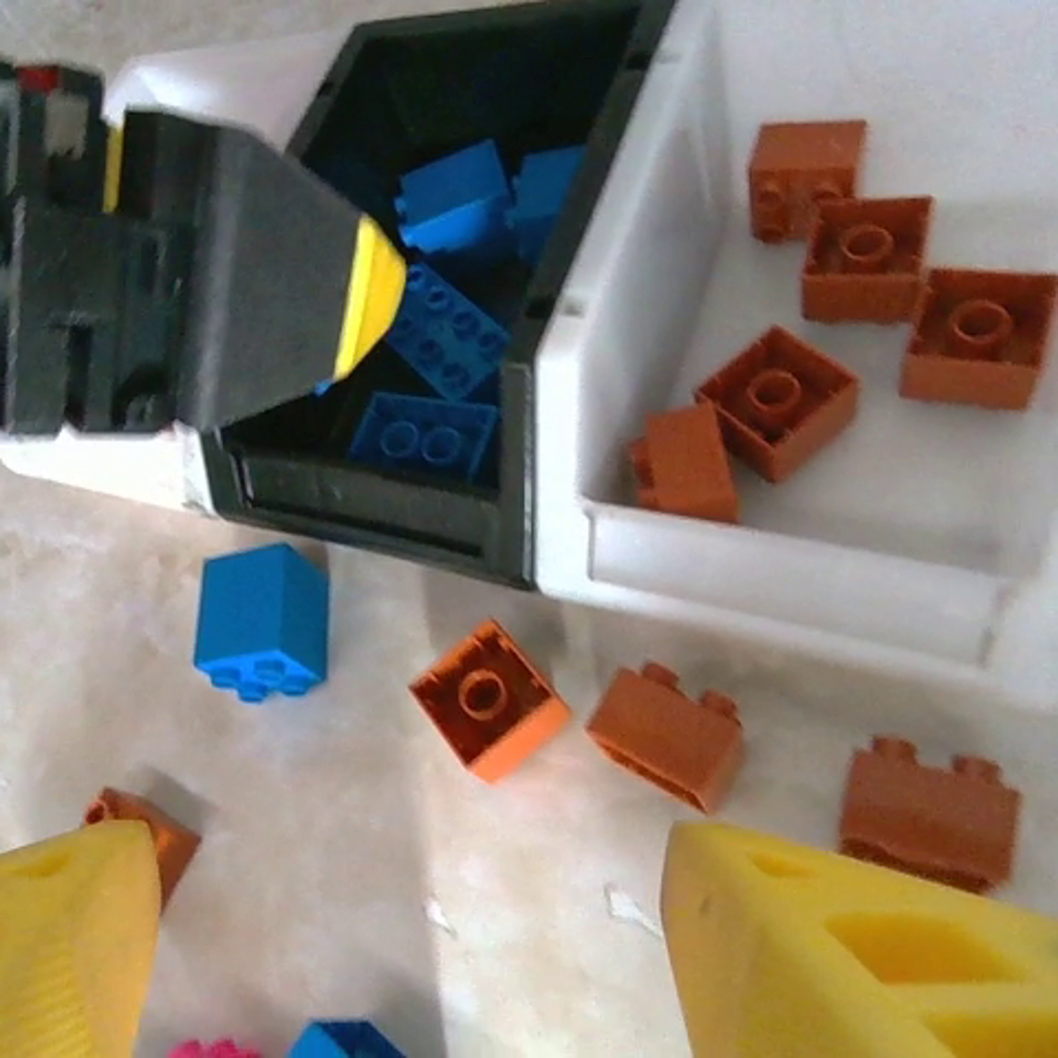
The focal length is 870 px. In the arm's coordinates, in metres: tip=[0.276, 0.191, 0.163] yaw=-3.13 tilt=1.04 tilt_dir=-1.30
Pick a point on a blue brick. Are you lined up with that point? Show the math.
Blue brick: at (261, 629)
Spot straight below the gripper: (655, 967)
Offset right in the image ≈ -0.099 m
Offset up in the image ≈ 0.096 m
Image right, in the arm's axes = (cos(yaw), sin(yaw)) = (cos(-3.13), sin(-3.13)) = (-1.000, -0.012)
Image up, in the arm's axes = (-sin(yaw), cos(yaw)) = (0.012, -1.000)
Move = offset right × image right + offset up × image up = -0.099 × (-1.000, -0.012) + 0.096 × (0.012, -1.000) = (0.100, -0.095) m
Goal = tip + move = (0.276, 0.191) + (0.100, -0.095) = (0.376, 0.096) m
Distance to move = √(0.100² + (-0.095)²) = 0.138 m
Lined up (within 0.02 m)? 0.138 ≥ 0.02, so no
